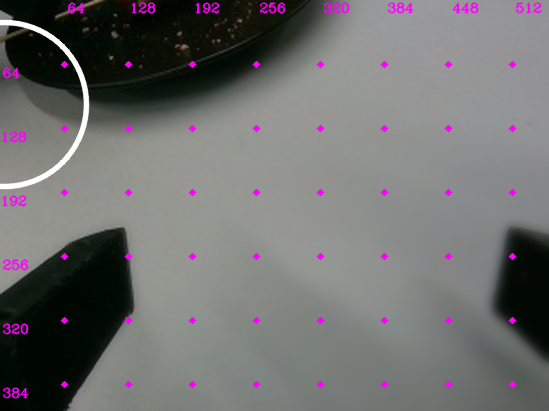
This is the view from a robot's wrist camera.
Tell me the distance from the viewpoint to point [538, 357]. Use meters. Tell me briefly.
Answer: About 0.099 metres from the camera.
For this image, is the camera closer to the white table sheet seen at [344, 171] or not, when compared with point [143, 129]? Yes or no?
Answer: yes
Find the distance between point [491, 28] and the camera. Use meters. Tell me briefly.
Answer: 0.180 metres.
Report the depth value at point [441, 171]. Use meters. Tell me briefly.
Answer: About 0.139 metres.
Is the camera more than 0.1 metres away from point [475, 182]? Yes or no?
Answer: yes
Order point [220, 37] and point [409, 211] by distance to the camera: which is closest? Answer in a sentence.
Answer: Pretty sure it's point [409, 211].
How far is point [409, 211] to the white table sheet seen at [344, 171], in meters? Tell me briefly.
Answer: Looks like 0.030 metres.
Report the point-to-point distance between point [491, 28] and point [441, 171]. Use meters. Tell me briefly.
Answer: About 0.096 metres, straight-line.
